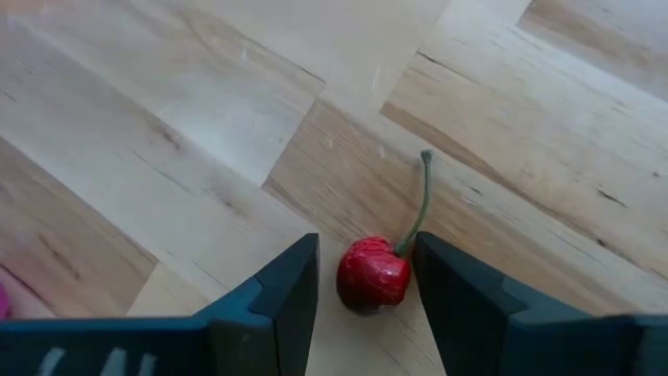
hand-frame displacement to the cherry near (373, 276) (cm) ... 0.1 to the left, 0.4 down and 0.9 back
